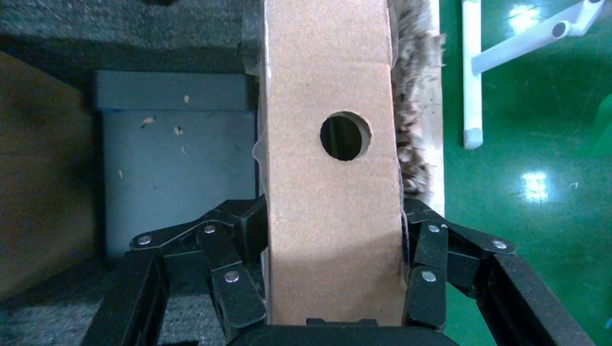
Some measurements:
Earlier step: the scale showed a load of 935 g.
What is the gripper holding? A cardboard piece with a round hole
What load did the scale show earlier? The scale showed 935 g.
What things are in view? A cardboard piece with a round hole, black gripper fingers, a dark box-like object, a brown panel, white tubes and a shiny green surface.
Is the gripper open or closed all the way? Partly open
At what distance from the camera does the box located at (328, 209) appear? Roughly is fine. around 12cm
is the spot at pixel (369, 210) behind the spot at pixel (200, 78) depth-wise no
